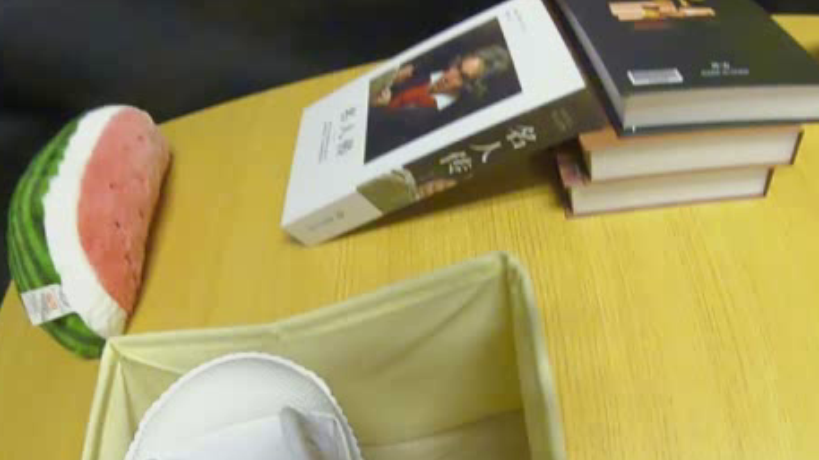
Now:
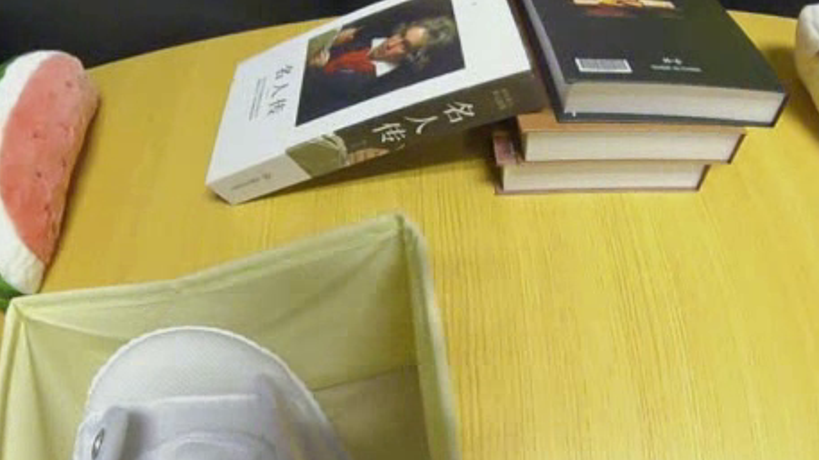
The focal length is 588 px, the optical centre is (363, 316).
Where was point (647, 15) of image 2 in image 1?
[691, 24]
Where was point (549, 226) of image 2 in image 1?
[622, 244]
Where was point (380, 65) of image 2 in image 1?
[441, 98]
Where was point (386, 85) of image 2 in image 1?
[447, 116]
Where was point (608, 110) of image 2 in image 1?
[665, 121]
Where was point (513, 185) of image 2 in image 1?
[583, 206]
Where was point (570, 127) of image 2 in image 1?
[631, 143]
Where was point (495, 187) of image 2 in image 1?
[565, 210]
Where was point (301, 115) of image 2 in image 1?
[369, 153]
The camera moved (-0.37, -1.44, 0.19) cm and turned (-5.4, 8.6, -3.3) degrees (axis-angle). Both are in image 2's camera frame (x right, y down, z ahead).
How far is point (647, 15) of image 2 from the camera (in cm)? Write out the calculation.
Same point in image 1: (691, 24)
Lens distortion: too large to triangulate
Estimated depth ≈ 34.7 cm
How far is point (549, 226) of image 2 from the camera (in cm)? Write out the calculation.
Same point in image 1: (622, 244)
Lens distortion: too large to triangulate
Estimated depth ≈ 42.1 cm
